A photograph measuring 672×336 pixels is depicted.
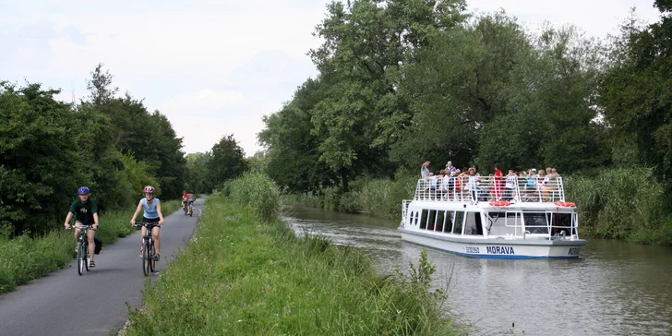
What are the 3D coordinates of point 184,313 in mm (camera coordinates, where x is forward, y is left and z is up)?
(7695, 1561, -1494)

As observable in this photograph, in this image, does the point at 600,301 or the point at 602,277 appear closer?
the point at 600,301

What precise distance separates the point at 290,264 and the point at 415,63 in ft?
130

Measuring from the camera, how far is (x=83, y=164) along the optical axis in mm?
23609

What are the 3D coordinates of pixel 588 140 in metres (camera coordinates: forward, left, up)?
(37.03, -12.49, 1.35)

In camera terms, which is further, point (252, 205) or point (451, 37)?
point (451, 37)

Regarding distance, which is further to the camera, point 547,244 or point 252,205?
point 252,205

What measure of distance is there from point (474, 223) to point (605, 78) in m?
7.15

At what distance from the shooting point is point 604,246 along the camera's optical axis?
28469 millimetres

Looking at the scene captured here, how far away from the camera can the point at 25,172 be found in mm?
20859

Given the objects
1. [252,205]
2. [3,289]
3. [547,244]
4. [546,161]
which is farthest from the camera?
[546,161]

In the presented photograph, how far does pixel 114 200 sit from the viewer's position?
1448 inches

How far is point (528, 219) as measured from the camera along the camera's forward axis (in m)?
25.8

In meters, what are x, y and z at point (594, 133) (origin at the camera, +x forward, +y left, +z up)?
(37.19, -12.86, 1.72)

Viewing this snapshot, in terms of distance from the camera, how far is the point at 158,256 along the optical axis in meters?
15.0

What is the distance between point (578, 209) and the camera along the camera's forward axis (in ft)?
107

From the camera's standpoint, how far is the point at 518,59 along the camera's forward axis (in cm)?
4222

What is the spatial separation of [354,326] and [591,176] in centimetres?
3024

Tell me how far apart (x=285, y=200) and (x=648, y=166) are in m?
15.7

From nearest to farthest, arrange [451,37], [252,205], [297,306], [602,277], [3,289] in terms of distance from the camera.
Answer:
[297,306]
[3,289]
[602,277]
[252,205]
[451,37]

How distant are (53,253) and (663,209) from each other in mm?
20791

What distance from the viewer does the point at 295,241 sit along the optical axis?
18.6 metres

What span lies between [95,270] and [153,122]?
213ft
